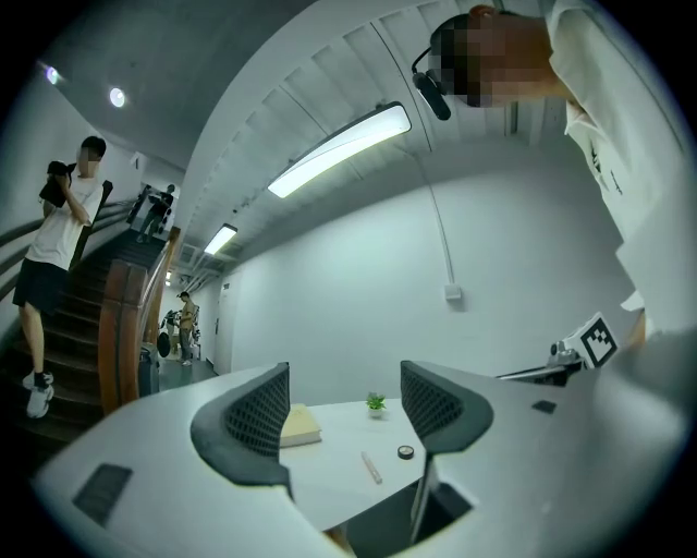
How far does the surface at x=431, y=409 lie from the point of view of this shot? Reply in plain English.
I'd estimate 0.07 meters.
How far does the surface at x=291, y=301 lie from the point of view of this shot? Reply in plain English.
I'd estimate 1.77 meters.
How far does the pot at x=376, y=412 lie from the point of view of this shot? Reply in plain English.
I'd estimate 0.60 meters.
How far does the surface at x=232, y=274 lie from the point of view of this shot? Reply in plain English.
I'd estimate 3.17 meters.
